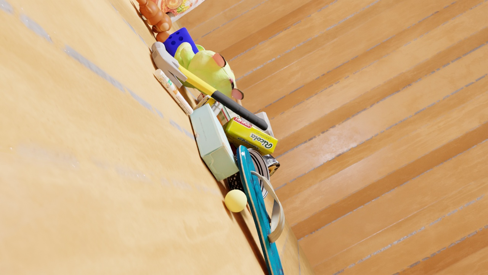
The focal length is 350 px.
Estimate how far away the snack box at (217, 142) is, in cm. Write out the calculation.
Edges: (197, 108), (227, 177)
Real size: about 15.6 cm
Size in the image = sqrt((227 - 197)^2 + (177 - 108)^2) = 75 px
Depth = focal length * real size / size in the image = 350 * 15.6 / 75 = 72.8 cm
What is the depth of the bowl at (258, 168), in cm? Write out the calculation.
Edges: (254, 149), (242, 191)
Real size: about 9.9 cm
Size in the image = sqrt((254 - 242)^2 + (191 - 149)^2) = 44 px
Depth = focal length * real size / size in the image = 350 * 9.9 / 44 = 78.8 cm
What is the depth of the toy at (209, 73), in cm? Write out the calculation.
Edges: (176, 49), (243, 93)
Real size: about 20.2 cm
Size in the image = sqrt((243 - 176)^2 + (93 - 49)^2) = 80 px
Depth = focal length * real size / size in the image = 350 * 20.2 / 80 = 88.4 cm
